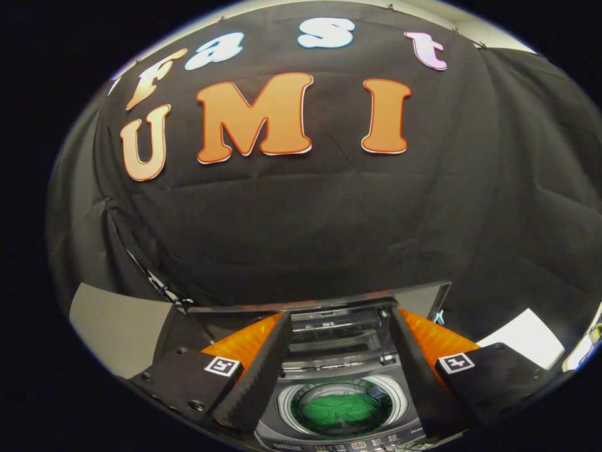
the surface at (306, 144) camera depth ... 59 cm
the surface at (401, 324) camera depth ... 11 cm
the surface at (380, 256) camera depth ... 79 cm
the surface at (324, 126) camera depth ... 56 cm
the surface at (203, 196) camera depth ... 65 cm
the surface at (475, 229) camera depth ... 69 cm
